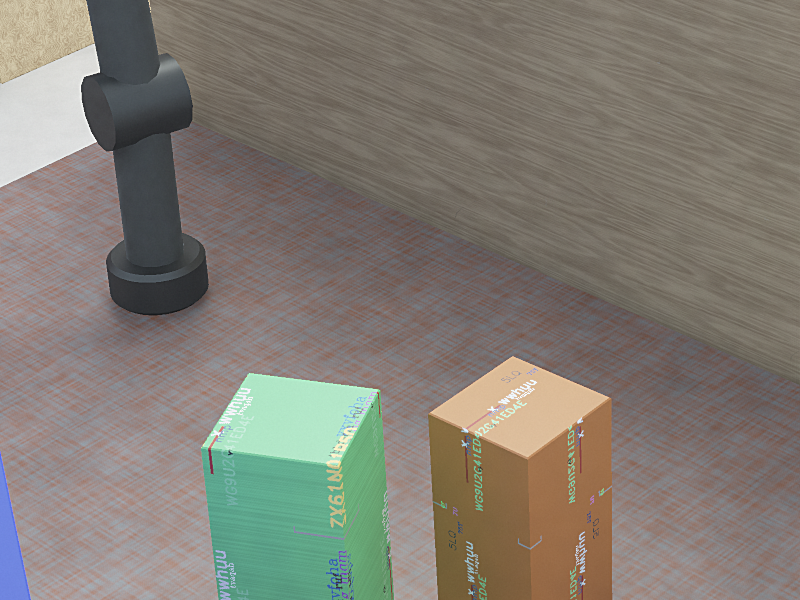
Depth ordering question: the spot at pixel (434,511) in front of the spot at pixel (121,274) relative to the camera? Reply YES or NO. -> YES
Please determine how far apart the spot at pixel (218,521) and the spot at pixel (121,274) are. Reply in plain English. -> Roughly 0.5 m in a straight line.
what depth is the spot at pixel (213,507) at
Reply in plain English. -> I'd estimate 1.2 m.
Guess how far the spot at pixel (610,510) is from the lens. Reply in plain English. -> Around 1.3 m.
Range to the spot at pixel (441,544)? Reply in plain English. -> Its depth is about 1.3 m.
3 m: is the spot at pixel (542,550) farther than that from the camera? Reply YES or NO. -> NO
